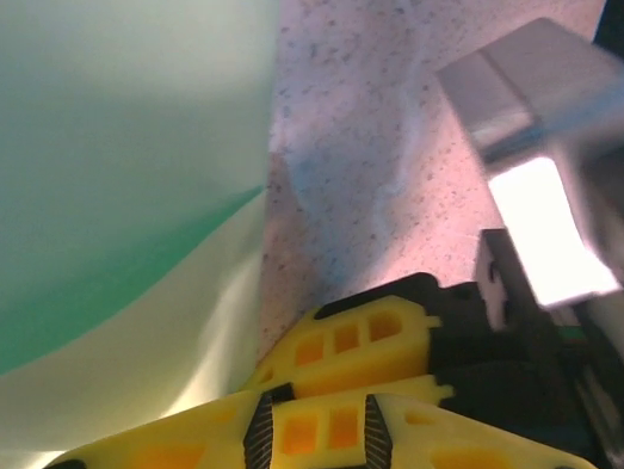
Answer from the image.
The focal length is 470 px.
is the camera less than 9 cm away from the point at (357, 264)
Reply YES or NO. NO
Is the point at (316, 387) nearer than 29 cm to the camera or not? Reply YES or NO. YES
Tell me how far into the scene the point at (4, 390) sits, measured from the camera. approximately 7.5 cm
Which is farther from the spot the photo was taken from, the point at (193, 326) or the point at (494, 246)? the point at (494, 246)
